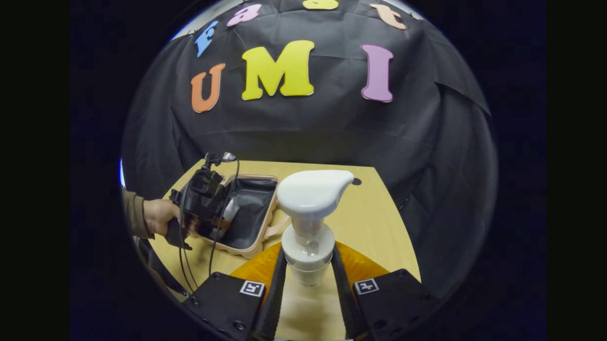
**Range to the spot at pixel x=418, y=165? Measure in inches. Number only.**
28.8

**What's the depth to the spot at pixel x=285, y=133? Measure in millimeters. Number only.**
728

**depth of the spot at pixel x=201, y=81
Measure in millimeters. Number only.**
619

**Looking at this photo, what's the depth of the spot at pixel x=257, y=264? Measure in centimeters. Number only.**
9.3

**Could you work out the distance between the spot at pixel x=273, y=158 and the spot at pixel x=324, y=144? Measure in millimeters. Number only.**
285

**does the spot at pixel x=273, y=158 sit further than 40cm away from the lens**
Yes.

